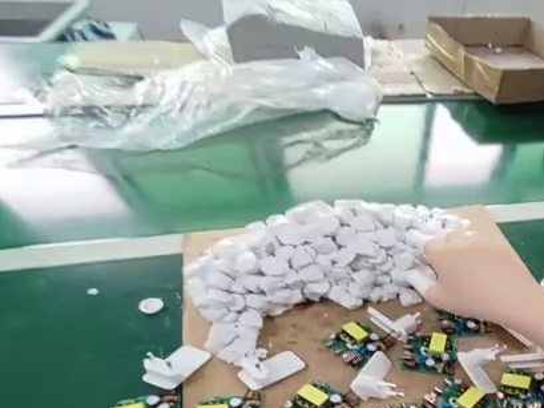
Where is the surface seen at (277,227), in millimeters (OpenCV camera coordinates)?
(6, 29, 417)

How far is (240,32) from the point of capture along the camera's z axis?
923 mm

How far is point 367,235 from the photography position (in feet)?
1.290

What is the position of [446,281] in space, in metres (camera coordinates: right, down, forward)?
(0.125, 0.069, 0.285)

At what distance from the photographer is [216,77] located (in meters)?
0.868

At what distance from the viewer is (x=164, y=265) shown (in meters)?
0.519

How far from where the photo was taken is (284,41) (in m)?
0.905

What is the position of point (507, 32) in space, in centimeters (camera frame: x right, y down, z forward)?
(54.0, -51.1, 104.4)

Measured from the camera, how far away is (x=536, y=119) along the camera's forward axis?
0.857m

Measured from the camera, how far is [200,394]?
0.347 metres

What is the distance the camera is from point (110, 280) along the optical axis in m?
0.512

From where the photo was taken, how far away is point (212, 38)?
1.138 m
